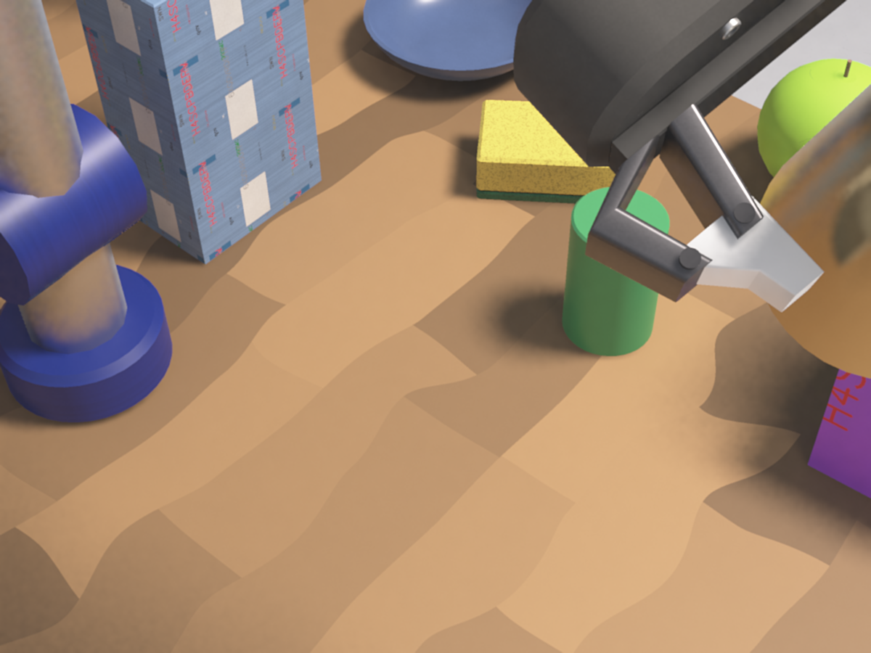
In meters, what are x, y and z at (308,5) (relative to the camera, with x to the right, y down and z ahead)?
(-0.087, -0.219, 0.892)

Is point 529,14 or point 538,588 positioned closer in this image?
point 529,14

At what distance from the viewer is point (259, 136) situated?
2.311 feet

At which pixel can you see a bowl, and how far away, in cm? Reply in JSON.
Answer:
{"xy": [447, 35], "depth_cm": 86.0}

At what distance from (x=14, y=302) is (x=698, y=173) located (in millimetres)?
399

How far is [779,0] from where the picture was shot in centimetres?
28.4

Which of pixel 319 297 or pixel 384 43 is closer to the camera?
pixel 319 297

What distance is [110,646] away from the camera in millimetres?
565

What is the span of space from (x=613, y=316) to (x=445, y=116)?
21.8cm

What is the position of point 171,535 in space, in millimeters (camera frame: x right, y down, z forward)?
(-122, 96, 604)

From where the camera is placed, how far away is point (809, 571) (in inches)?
23.08

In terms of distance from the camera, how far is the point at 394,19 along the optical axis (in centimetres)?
86.0

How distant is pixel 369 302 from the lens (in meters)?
0.702

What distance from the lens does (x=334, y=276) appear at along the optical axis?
2.348 feet

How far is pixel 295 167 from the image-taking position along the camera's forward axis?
2.437ft

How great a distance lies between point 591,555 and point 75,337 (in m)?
0.264

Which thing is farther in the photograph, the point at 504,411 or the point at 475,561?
the point at 504,411

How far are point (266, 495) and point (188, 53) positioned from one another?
21.6 cm
